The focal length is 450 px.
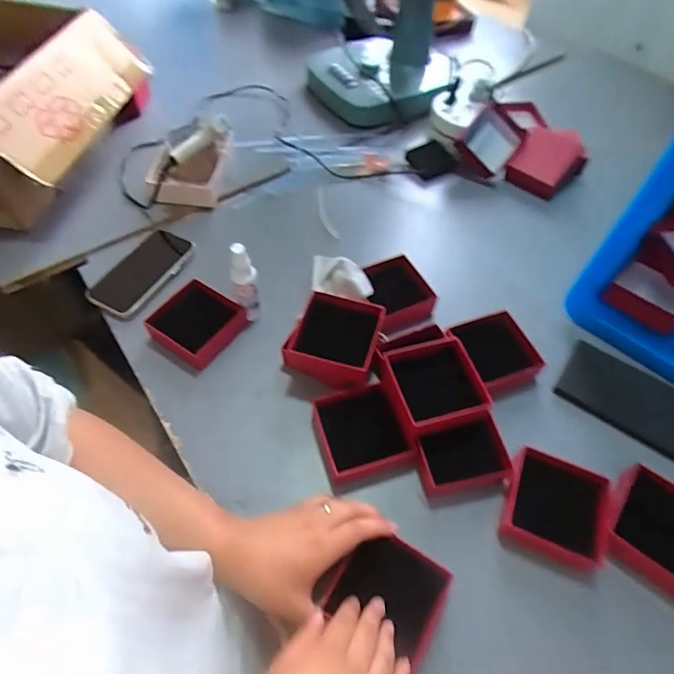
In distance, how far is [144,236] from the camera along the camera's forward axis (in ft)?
2.229

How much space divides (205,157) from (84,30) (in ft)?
0.836

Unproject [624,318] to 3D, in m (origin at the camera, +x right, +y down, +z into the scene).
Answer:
(0.369, -0.024, 0.581)

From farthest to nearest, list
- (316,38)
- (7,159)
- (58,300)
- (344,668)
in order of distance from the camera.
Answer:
(316,38)
(58,300)
(7,159)
(344,668)

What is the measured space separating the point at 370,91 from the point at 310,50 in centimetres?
29.0

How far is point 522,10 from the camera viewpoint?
189.0 centimetres

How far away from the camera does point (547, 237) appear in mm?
783

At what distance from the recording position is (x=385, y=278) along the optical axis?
61.3 centimetres

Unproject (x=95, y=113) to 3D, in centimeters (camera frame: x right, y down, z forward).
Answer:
(-35.1, -32.5, 65.8)

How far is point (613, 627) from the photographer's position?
20.86 inches

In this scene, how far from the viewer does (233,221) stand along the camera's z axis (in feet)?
2.345

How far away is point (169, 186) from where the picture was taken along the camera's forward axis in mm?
678

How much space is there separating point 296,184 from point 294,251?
0.478 feet

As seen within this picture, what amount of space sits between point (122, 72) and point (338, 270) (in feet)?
1.711

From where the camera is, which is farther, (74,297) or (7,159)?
(74,297)

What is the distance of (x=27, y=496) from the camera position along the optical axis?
239mm

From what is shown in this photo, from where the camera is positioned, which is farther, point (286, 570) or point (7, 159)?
point (7, 159)

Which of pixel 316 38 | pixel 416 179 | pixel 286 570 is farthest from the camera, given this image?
pixel 316 38

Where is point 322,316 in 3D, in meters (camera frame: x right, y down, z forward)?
(-0.018, -0.025, 0.544)

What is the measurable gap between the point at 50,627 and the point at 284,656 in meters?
0.173

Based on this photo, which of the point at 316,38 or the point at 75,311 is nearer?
the point at 75,311

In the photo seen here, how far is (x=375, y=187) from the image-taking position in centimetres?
76.5

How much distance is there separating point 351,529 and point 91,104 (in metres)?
0.676
